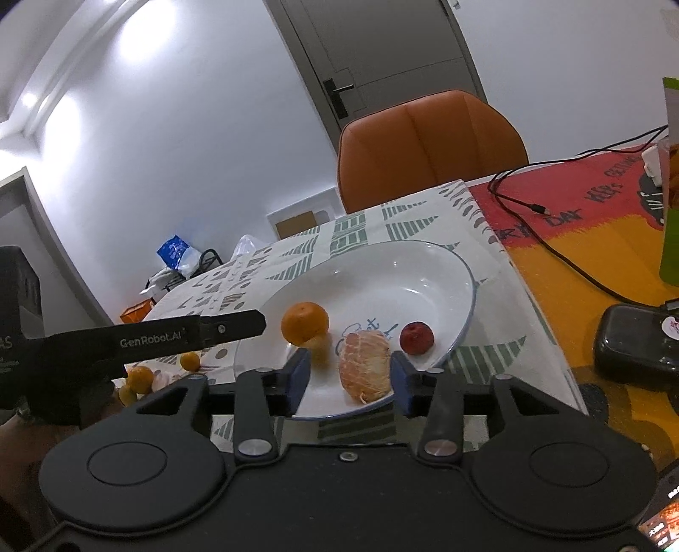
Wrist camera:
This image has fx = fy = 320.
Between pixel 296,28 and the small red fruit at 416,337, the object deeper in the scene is pixel 296,28.
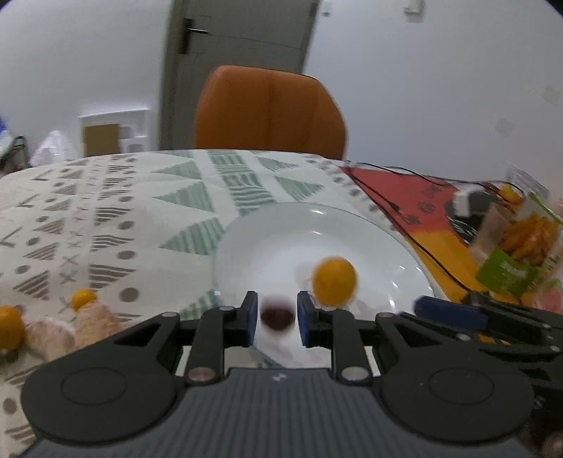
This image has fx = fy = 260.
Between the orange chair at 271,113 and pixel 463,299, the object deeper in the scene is the orange chair at 271,113.
